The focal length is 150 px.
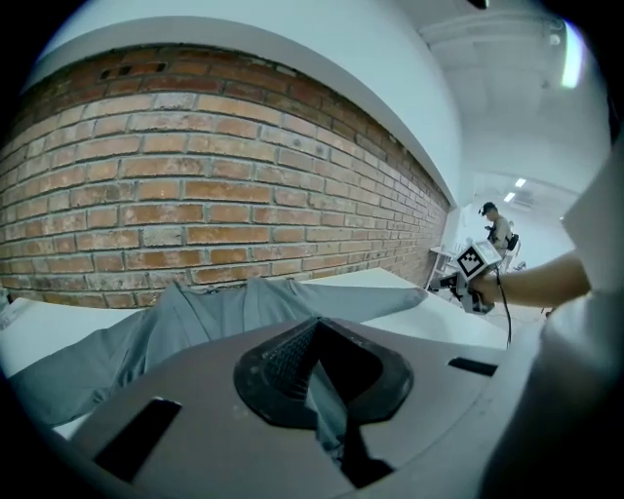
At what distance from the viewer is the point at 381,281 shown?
55.3 centimetres

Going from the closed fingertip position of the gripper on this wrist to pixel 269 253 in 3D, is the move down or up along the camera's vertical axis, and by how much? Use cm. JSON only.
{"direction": "up", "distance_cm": 3.4}

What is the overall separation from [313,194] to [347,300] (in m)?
0.357

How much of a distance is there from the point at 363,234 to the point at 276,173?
481 millimetres

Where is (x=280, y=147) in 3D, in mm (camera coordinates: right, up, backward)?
(-103, 294, -375)

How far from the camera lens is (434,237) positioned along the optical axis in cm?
157.9

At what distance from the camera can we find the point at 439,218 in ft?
5.076

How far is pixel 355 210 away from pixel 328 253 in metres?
0.227

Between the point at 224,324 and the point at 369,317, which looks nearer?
the point at 224,324

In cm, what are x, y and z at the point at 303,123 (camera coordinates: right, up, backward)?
(-3.7, 39.7, -38.4)

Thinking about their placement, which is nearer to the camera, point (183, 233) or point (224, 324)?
point (224, 324)

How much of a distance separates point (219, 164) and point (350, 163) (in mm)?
461

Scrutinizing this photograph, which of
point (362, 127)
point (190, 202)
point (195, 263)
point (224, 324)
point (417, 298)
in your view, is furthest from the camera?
point (362, 127)

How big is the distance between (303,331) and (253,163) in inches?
16.62

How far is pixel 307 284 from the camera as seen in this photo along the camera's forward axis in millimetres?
455

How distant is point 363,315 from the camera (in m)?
0.344

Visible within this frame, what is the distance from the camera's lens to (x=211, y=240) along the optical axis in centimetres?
34.8

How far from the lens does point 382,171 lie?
65.2 cm

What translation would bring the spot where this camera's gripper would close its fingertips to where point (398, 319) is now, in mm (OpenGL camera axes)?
(212, -136, -228)

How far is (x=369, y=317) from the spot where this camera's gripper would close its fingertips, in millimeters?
292

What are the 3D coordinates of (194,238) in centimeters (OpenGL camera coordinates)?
(-31.6, 2.5, -32.1)

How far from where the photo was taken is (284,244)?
0.476m

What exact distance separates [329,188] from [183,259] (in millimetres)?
511

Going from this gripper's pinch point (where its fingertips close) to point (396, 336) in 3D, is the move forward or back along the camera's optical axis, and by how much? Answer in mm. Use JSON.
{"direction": "back", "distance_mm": 40}

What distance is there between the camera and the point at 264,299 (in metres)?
0.343

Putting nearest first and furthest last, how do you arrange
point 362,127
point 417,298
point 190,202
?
point 190,202 → point 417,298 → point 362,127

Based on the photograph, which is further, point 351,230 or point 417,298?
point 351,230
